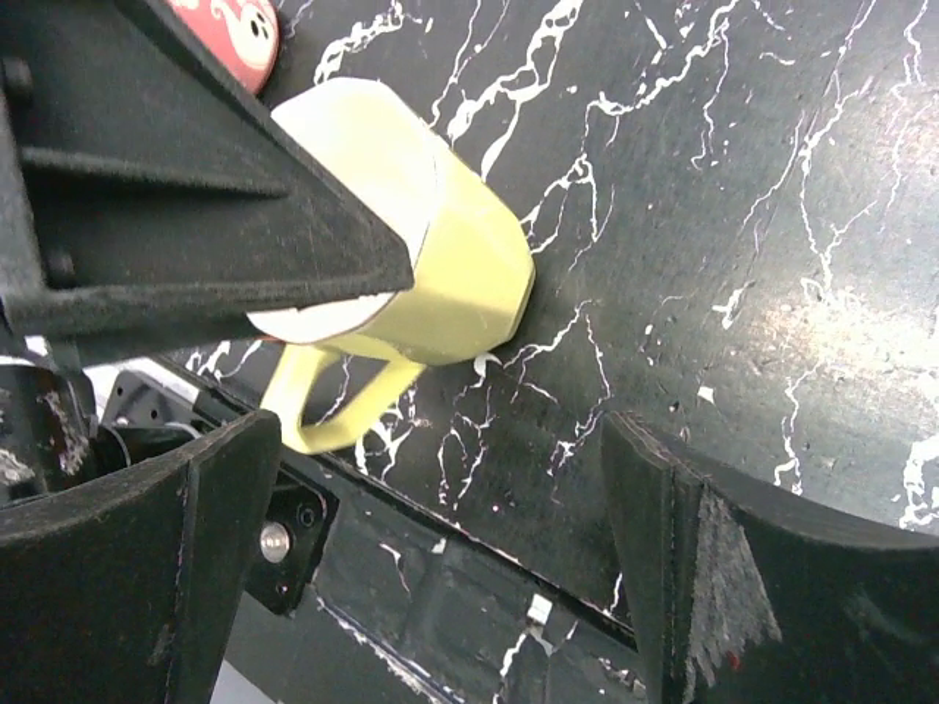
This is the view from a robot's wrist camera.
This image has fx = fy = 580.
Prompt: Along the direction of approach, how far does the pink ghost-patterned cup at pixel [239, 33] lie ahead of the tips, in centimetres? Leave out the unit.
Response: 27.1

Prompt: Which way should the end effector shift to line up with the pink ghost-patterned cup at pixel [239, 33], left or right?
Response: left

